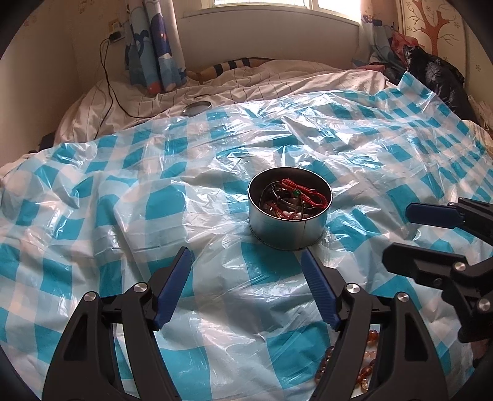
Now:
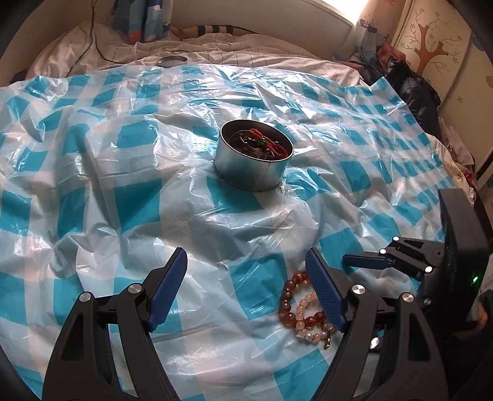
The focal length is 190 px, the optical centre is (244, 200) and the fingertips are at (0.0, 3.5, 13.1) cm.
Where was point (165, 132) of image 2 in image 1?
[193, 196]
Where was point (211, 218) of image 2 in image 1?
[246, 292]
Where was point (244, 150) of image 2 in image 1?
[278, 206]
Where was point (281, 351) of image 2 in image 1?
out of view
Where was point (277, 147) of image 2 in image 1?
[314, 196]
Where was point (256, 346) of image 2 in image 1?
out of view
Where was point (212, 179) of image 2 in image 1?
[247, 243]
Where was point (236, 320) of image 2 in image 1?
[269, 390]
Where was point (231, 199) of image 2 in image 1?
[268, 265]
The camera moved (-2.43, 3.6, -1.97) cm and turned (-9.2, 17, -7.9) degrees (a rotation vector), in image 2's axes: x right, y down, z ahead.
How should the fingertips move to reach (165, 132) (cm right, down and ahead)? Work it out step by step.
Same point in image 1: (193, 196)
Lens distortion: too large to triangulate
Estimated depth ≈ 23.2 cm
Right of the camera ≈ -10.9 cm
Down from the camera ≈ -9.3 cm
From the fingertips = (right, down, depth) - fingertips = (-10.9, -9.3, 23.2) - (0.0, 3.5, 13.1) = (-10.9, -12.8, 10.1) cm
Between the fingers? no
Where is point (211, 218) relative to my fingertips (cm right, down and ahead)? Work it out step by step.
Same point in image 1: (246, 292)
Lens distortion: too large to triangulate
Estimated depth ≈ 17.9 cm
Right of the camera = (x - centre x) * depth / focal length = (211 - 244) * 17.9 / 190 = -3.1 cm
Down from the camera = (y - centre y) * depth / focal length = (218 - 200) * 17.9 / 190 = 1.7 cm
From the fingertips = (right, down, depth) - fingertips = (-3.1, 1.7, 17.9) - (0.0, 3.5, 13.1) = (-3.1, -1.8, 4.8) cm
Between the fingers? no
